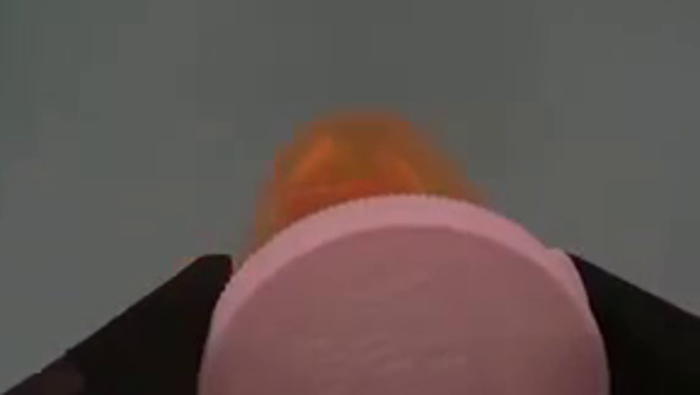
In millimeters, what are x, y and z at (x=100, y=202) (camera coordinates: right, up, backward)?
(-100, -2, -311)

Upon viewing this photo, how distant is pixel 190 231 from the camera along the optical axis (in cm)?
31.1

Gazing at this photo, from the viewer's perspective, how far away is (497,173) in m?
0.332

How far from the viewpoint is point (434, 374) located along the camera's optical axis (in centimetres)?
8.4

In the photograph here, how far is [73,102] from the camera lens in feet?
1.054

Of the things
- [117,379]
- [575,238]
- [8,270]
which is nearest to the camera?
[117,379]

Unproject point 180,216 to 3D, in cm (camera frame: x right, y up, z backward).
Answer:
(-6.8, -0.7, -31.2)

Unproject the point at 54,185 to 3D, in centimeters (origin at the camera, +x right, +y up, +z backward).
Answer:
(-11.9, 0.5, -31.1)

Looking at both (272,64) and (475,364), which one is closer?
(475,364)

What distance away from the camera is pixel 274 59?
1.103ft

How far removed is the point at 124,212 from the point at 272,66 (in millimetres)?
88

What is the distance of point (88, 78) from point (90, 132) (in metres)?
0.024

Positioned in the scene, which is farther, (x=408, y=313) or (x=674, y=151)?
(x=674, y=151)

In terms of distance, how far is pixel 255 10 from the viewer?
34.2 cm

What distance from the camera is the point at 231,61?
0.334 meters

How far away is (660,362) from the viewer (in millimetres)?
77

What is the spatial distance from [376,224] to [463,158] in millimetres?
256

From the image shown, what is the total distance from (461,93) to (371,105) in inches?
1.56

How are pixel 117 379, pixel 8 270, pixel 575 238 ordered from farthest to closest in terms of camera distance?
pixel 575 238, pixel 8 270, pixel 117 379

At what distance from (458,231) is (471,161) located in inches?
10.03

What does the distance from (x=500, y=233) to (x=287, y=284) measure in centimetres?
2.2

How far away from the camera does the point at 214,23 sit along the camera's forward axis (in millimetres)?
338
